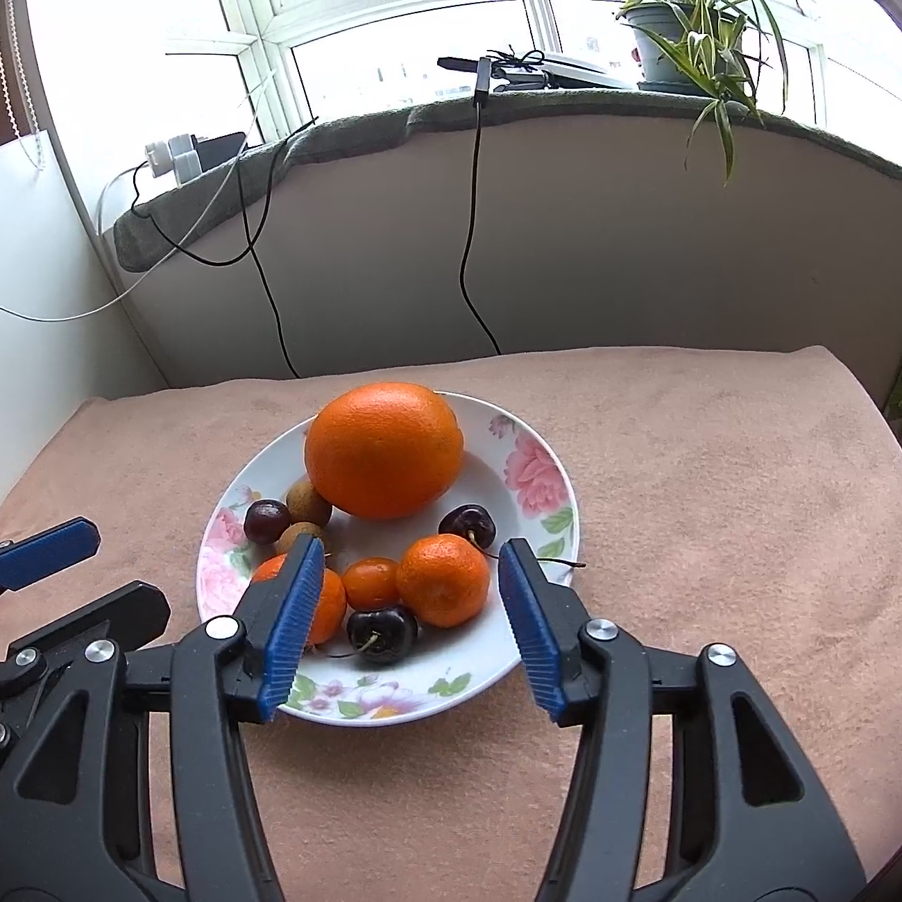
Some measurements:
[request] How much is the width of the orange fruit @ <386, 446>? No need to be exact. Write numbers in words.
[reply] seven centimetres
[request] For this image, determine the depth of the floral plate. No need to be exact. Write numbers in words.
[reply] twenty centimetres
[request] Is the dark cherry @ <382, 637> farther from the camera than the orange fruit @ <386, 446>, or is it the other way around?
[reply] the orange fruit
